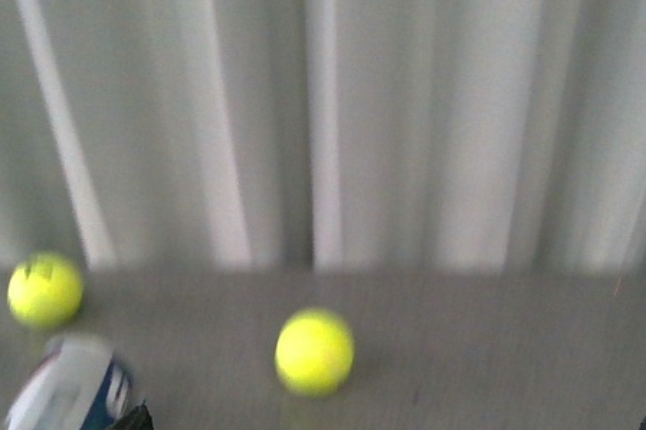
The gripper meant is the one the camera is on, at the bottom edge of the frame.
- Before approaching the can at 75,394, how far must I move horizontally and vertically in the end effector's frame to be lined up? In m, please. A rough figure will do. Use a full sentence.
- In the tool frame, pointing the fingers straight at the can at 75,394 calls for a shift of 0.20 m to the left and 0.20 m down.
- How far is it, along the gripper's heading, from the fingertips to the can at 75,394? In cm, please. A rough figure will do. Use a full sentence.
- The can at 75,394 lies ahead of the gripper tips, along the gripper axis, by 24 cm.
